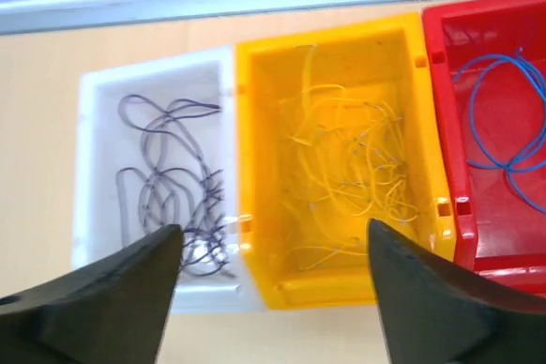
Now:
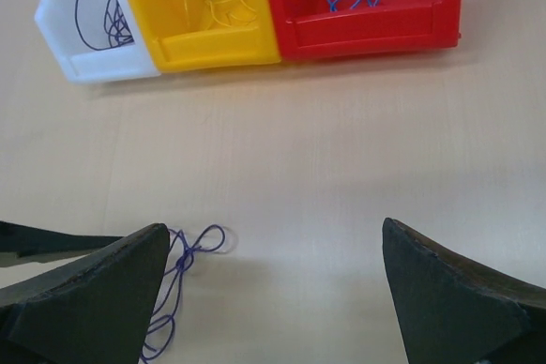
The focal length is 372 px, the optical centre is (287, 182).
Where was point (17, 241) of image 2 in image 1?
moved
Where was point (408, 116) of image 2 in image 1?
out of view
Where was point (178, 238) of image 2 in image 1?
out of view
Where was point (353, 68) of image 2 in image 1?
out of view
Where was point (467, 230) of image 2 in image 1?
out of view
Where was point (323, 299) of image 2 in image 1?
out of view
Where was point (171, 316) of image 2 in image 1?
out of view
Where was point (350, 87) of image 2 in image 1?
out of view
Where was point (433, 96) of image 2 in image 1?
out of view
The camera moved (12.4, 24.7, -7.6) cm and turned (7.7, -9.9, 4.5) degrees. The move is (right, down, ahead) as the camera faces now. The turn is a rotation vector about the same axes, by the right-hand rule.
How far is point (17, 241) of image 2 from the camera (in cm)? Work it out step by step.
Match in image 1: it moved, so can't triangulate
Depth by eye ≈ 19.3 cm
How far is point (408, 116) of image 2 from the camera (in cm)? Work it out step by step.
Match in image 1: out of view, so can't triangulate
Depth by eye ≈ 25.1 cm
